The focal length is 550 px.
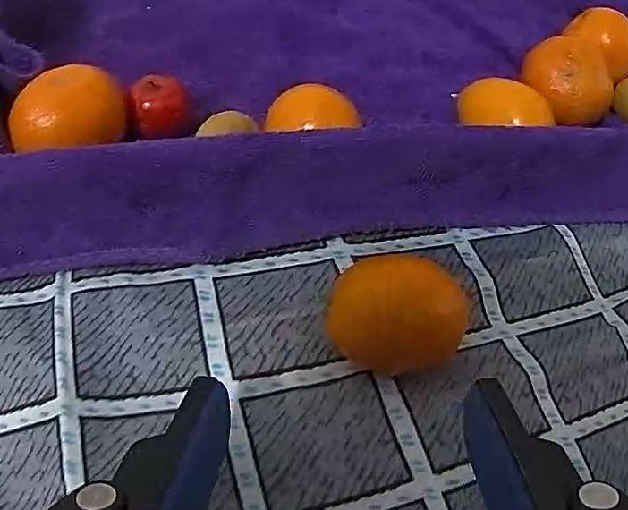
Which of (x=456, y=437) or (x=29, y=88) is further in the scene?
(x=29, y=88)

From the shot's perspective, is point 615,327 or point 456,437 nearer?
point 456,437

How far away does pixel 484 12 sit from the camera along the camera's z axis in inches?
11.05

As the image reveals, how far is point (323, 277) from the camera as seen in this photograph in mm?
163

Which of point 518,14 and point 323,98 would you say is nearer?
point 323,98

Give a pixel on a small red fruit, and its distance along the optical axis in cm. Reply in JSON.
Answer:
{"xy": [159, 105], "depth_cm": 17.7}

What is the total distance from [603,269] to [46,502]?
19.1 centimetres

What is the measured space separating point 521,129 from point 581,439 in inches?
3.81

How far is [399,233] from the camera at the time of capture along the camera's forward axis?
0.583 ft

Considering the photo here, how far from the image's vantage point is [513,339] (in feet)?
0.519

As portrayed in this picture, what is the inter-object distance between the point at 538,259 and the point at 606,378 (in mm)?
47

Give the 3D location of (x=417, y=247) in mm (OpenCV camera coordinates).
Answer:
(33, -2, 176)

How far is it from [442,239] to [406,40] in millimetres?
119

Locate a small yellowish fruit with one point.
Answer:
[227,123]

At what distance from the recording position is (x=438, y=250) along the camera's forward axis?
0.576 ft

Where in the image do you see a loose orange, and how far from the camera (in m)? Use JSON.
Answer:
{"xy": [397, 313], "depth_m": 0.132}

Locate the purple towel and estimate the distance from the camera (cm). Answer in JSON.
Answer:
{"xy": [266, 201], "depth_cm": 15.4}

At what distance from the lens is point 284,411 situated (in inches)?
5.43

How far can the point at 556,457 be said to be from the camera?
0.273ft

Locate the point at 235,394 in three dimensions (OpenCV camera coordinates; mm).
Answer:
(-21, 36, 139)

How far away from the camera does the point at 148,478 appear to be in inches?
3.18
